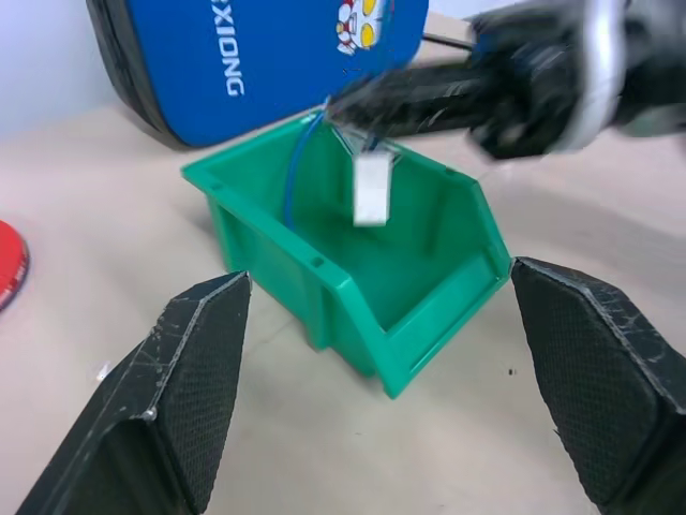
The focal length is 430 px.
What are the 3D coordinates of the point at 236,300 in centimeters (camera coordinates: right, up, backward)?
(-2.3, -0.9, -9.0)

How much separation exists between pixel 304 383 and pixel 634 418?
19.5cm

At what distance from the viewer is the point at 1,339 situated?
0.871ft

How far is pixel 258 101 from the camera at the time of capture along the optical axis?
1.355 feet

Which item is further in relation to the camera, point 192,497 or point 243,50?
point 243,50

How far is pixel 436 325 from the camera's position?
0.232 m

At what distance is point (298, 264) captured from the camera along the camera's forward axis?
0.209m

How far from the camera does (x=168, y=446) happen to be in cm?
6.0

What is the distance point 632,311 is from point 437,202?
0.208 m

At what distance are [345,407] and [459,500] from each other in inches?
2.77

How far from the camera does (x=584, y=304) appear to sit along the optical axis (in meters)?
0.072

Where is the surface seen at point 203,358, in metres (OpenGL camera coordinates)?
(-0.024, -0.017, -0.071)

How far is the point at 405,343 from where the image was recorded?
21.8 cm

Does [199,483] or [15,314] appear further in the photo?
[15,314]

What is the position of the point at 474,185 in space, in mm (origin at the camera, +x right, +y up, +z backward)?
(77, 44, -250)

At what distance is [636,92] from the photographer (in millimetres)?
181

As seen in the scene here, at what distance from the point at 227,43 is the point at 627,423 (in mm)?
397

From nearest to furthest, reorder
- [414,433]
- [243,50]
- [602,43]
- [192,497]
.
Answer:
[192,497] → [602,43] → [414,433] → [243,50]

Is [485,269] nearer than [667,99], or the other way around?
[667,99]

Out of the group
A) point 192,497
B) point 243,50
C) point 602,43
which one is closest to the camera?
point 192,497

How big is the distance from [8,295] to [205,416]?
295 mm

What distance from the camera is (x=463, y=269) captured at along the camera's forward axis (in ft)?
0.805

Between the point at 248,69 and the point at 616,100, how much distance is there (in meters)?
0.311
